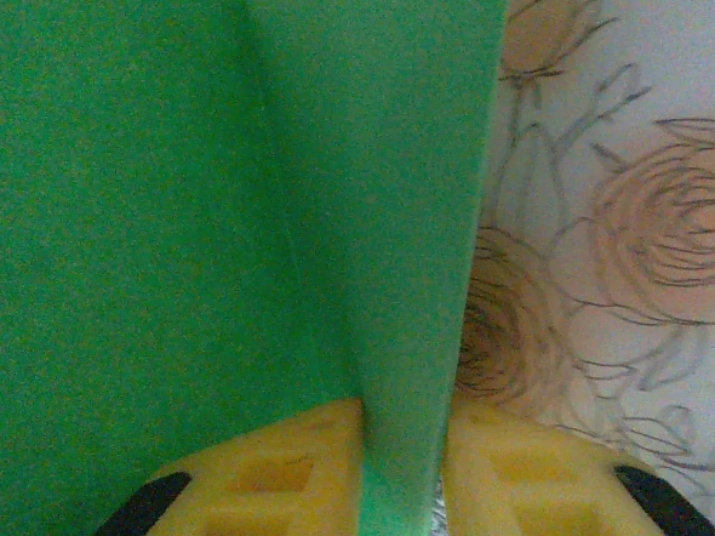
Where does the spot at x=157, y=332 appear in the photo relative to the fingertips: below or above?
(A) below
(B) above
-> (B) above
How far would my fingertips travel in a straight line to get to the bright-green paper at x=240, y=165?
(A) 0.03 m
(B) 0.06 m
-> (B) 0.06 m
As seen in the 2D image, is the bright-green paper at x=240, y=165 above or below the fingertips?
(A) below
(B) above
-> (B) above
